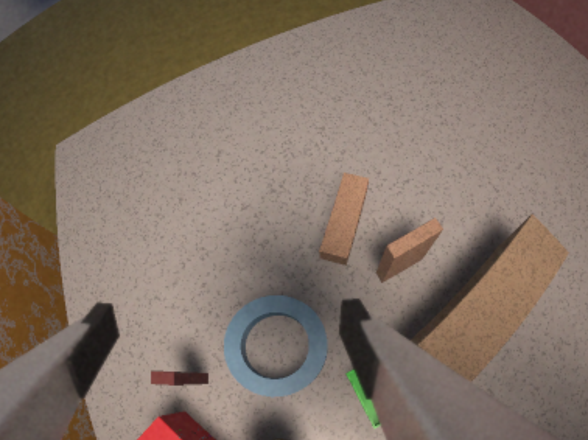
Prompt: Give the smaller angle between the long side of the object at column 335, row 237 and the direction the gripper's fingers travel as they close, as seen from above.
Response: 66 degrees.

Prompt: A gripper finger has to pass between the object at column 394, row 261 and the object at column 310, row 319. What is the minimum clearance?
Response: 8.6 centimeters.

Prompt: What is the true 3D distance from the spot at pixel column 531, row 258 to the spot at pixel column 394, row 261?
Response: 14.8 centimeters.

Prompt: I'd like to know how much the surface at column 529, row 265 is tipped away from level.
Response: 0 degrees.

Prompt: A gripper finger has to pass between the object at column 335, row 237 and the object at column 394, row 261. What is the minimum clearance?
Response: 3.7 centimeters.

